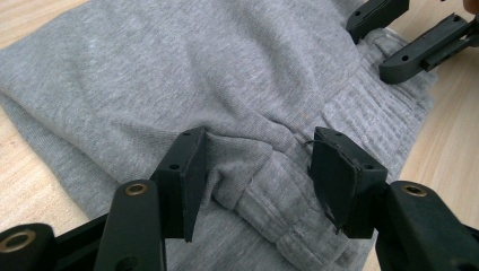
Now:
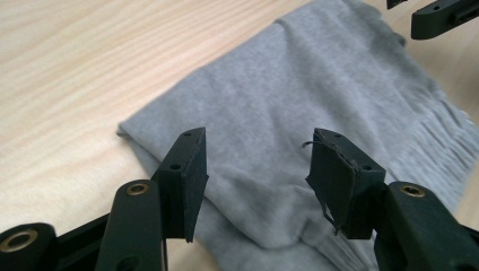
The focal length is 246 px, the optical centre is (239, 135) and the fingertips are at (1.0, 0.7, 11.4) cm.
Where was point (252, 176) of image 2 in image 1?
[157, 126]
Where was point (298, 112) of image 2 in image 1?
[221, 46]
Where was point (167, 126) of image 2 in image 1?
[34, 64]
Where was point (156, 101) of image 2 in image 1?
[27, 36]
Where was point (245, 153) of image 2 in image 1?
[150, 97]
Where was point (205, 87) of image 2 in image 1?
[99, 20]
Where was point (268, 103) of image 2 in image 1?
[186, 39]
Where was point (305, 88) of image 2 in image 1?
[232, 19]
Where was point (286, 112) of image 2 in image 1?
[206, 47]
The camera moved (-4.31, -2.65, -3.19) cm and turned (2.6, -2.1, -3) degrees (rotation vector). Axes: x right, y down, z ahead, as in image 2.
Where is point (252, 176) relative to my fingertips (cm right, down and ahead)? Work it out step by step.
In image 1: (157, 126)
Lens distortion: small
Corrected for the turn = (157, 126) rotated by (-2.6, 2.1, 3) degrees = (167, 133)
Parallax in x = 167 - 252 = -85 px
Pixels from centre = 167 - 239 = -72 px
Depth = (focal length * move right - pixels from centre * move ahead) / parallax = (246 * (-4.31) - (-72) * (-3.19)) / (-85) = (-1060.26 - 229.68) / (-85) = -1289.94 / (-85) = 15.2 cm
Right of the camera = (x - centre x) * depth / focal length = (252 - 239) * 15.2 / 246 = 0.8 cm
Down from the camera = (y - centre y) * depth / focal length = (176 - 135) * 15.2 / 246 = 2.5 cm
Offset = (right, down, depth) - fingertips = (0.8, 2.5, 15.2) - (1.0, 0.7, 11.4) = (-0.2, 1.8, 3.8) cm
Would the fingertips close on that exact spot? no
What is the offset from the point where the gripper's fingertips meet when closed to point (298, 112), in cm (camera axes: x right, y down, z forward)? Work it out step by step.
In image 1: (221, 46)
Lens distortion: small
Corrected for the turn = (221, 46) rotated by (-2.6, 2.1, 3) degrees = (235, 58)
Parallax in x = 235 - 298 = -63 px
Pixels from centre = 235 - 239 = -4 px
Depth = (focal length * move right - pixels from centre * move ahead) / parallax = (246 * (-4.31) - (-4) * (-3.19)) / (-63) = (-1060.26 - 12.76) / (-63) = -1073.02 / (-63) = 17.0 cm
Right of the camera = (x - centre x) * depth / focal length = (298 - 239) * 17.0 / 246 = 4.1 cm
Down from the camera = (y - centre y) * depth / focal length = (112 - 135) * 17.0 / 246 = -1.6 cm
Offset = (right, down, depth) - fingertips = (4.1, -1.6, 17.0) - (1.0, 0.7, 11.4) = (3.1, -2.3, 5.6) cm
Would the fingertips close on that exact spot? no
